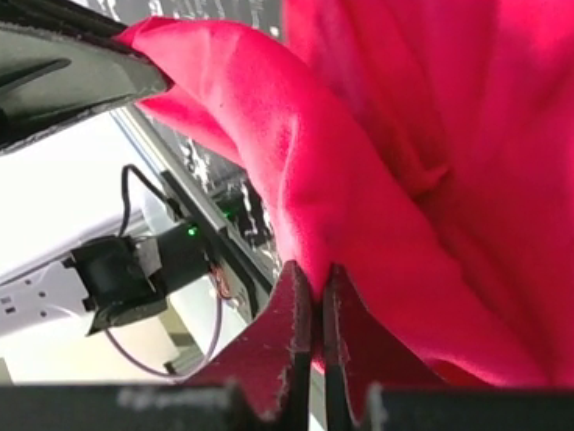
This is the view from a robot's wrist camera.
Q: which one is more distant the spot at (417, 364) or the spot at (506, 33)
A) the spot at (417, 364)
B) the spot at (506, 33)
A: B) the spot at (506, 33)
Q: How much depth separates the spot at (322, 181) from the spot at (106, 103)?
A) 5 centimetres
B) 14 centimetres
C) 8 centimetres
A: C) 8 centimetres
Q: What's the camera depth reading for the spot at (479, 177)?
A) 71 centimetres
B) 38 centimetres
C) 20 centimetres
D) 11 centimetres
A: C) 20 centimetres
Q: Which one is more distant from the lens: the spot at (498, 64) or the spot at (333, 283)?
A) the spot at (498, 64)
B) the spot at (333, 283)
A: A) the spot at (498, 64)
